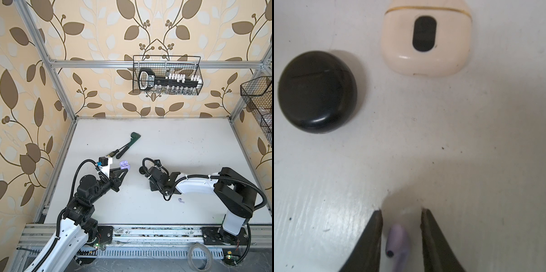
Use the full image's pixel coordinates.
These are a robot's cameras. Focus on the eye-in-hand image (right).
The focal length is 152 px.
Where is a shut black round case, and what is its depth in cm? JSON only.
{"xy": [317, 92], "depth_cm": 9.1}
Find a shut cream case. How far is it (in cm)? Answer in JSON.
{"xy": [425, 39], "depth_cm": 8.3}
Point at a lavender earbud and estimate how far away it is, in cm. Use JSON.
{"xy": [398, 240], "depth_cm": 9.4}
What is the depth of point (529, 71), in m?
0.10
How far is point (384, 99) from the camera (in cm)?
10.4
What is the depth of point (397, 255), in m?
0.10
